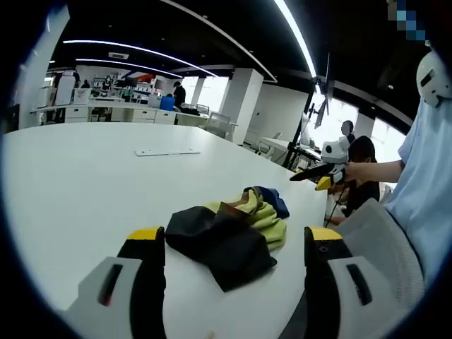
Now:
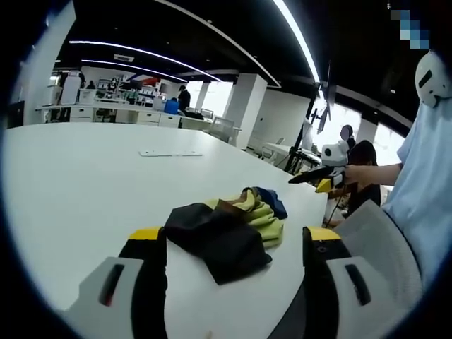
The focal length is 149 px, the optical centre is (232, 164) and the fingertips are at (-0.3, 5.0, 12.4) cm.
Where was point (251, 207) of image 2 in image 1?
[253, 209]
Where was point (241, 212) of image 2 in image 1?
[244, 215]
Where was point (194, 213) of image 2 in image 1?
[196, 218]
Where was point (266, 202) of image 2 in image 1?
[268, 202]
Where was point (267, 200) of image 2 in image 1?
[269, 200]
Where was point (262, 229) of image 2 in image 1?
[265, 231]
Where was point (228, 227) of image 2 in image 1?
[231, 232]
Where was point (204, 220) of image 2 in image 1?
[207, 226]
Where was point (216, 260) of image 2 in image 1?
[221, 268]
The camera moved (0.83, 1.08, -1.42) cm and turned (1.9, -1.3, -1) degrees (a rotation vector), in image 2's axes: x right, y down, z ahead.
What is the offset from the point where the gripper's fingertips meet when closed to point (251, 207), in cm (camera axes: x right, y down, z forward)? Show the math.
Same point in image 1: (253, 209)
Lens distortion: small
Corrected for the turn = (253, 209) rotated by (-1.9, 1.3, 1) degrees = (256, 215)
Parallax in y = 215 − 207 = 8 px, too small to triangulate
Depth by eye ≈ 27.8 cm
Right of the camera ≈ 3.5 cm
Down from the camera ≈ 8.3 cm
From the fingertips = (right, down, depth) − fingertips = (3.5, 8.3, 27.8) − (-0.3, 5.0, 12.4) = (3.8, 3.3, 15.4) cm
Between the fingers? no
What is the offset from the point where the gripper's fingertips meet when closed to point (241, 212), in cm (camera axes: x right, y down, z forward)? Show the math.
Same point in image 1: (244, 215)
Lens distortion: small
Corrected for the turn = (244, 215) rotated by (-1.9, 1.3, 1) degrees = (247, 221)
Parallax in y = 221 − 212 = 9 px, too small to triangulate
Depth by eye ≈ 24.8 cm
Right of the camera ≈ 1.6 cm
Down from the camera ≈ 8.3 cm
From the fingertips = (right, down, depth) − fingertips = (1.6, 8.3, 24.8) − (-0.3, 5.0, 12.4) = (1.9, 3.3, 12.4) cm
Between the fingers? no
